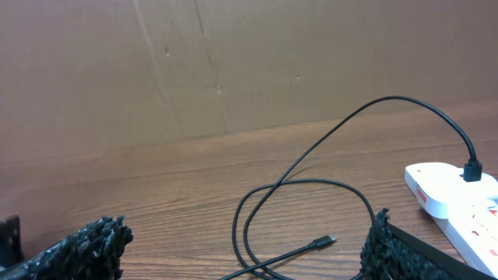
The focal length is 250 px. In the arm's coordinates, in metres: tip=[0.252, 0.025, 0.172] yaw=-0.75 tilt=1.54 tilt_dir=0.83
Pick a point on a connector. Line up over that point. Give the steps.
Connector: at (472, 167)
Where the gripper would land: below the picture
Error right in the picture ≈ 0.212 m
Error up in the picture ≈ 0.150 m
Picture right, in the arm's axes = (cos(yaw), sin(yaw)) = (cos(-0.75), sin(-0.75)) = (0.732, -0.682)
Picture up, in the arm's axes = (-sin(yaw), cos(yaw)) = (0.682, 0.732)
Move = error right × picture right + error up × picture up = 0.212 × (0.732, -0.682) + 0.150 × (0.682, 0.732) = (0.257, -0.035) m
New position = tip + move = (0.252, 0.025) + (0.257, -0.035) = (0.509, -0.010) m
Distance to move = √(0.257² + (-0.035)²) = 0.259 m
Lined up before the move (within 0.02 m)? 0.259 ≥ 0.02, so no
